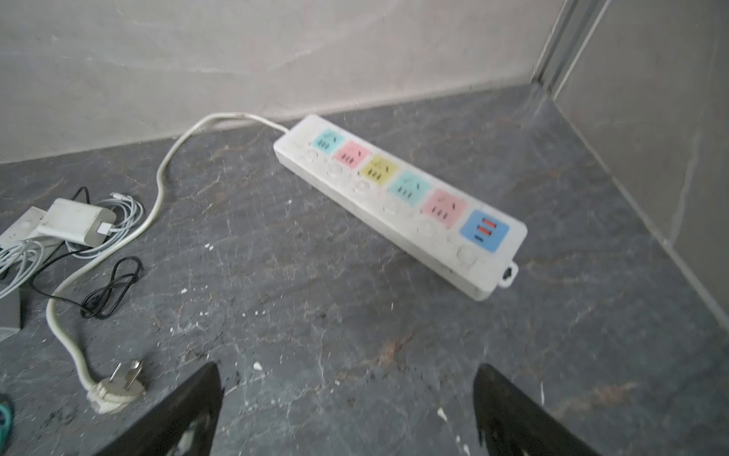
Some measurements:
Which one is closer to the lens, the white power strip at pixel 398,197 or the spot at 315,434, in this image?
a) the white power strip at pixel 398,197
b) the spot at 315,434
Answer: b
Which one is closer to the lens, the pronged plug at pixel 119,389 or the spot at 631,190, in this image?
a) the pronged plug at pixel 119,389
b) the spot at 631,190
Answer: a
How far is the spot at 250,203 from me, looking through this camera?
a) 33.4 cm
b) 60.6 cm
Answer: a
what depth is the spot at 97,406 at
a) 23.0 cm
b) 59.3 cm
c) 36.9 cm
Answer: a
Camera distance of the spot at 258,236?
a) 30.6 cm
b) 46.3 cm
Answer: a
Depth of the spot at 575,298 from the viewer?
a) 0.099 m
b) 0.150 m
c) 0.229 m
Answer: c
